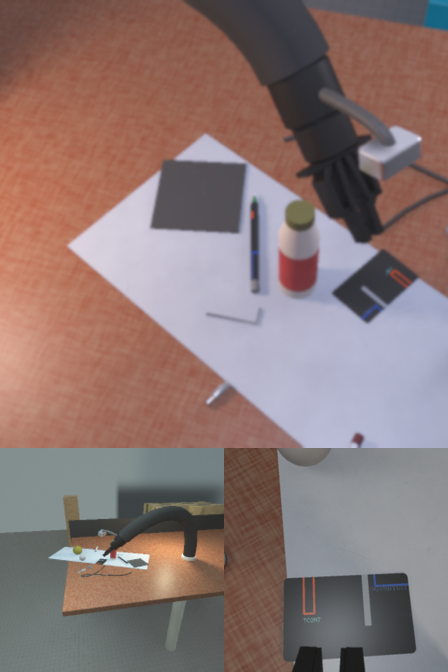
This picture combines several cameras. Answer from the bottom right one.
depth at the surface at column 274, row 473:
21 centimetres
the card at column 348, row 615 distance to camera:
18 centimetres
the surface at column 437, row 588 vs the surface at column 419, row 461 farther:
the surface at column 419, row 461
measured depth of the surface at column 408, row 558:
19 centimetres
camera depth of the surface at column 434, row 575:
19 centimetres
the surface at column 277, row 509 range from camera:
20 centimetres
